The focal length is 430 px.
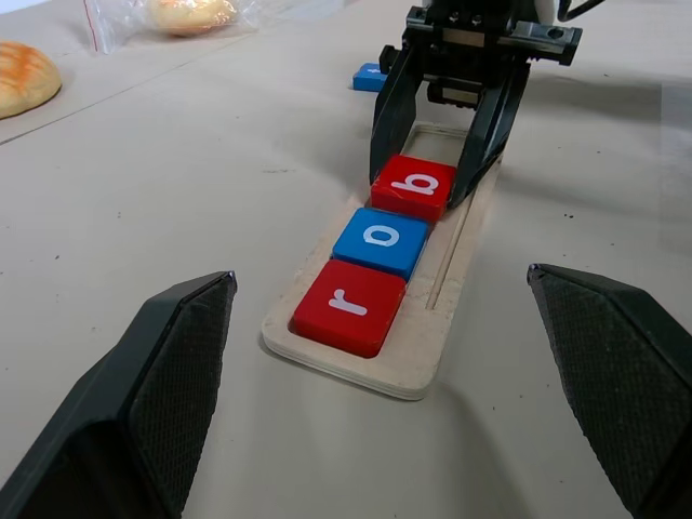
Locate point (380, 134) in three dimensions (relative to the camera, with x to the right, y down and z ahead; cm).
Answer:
(1.4, -5.3, 18.1)

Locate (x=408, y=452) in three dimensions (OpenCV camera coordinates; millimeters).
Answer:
(15, 48, 106)

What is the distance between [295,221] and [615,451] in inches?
5.28

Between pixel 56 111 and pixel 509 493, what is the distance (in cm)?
31.8

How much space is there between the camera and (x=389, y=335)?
0.412 feet

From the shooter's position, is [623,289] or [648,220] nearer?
[623,289]

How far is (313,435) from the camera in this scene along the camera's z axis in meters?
0.110

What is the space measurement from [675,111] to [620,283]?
0.749ft

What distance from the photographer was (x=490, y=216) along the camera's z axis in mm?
170

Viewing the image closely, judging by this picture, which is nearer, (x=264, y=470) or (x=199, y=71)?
(x=264, y=470)

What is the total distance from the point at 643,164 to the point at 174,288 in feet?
0.692

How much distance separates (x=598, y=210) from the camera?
0.568ft

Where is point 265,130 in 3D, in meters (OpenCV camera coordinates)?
(-0.045, -0.072, 0.237)

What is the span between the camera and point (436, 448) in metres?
0.106

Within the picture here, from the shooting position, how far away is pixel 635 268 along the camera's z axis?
15.0cm

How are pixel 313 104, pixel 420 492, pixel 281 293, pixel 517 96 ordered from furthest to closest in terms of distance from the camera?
1. pixel 313 104
2. pixel 517 96
3. pixel 281 293
4. pixel 420 492

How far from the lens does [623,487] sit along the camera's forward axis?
0.067 meters

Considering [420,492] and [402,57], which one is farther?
[402,57]

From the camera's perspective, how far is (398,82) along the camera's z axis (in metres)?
0.188

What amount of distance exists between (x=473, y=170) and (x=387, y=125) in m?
0.042

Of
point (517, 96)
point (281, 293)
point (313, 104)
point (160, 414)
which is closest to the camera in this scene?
point (160, 414)

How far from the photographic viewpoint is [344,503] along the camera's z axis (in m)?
0.097

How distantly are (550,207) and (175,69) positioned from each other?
0.939ft
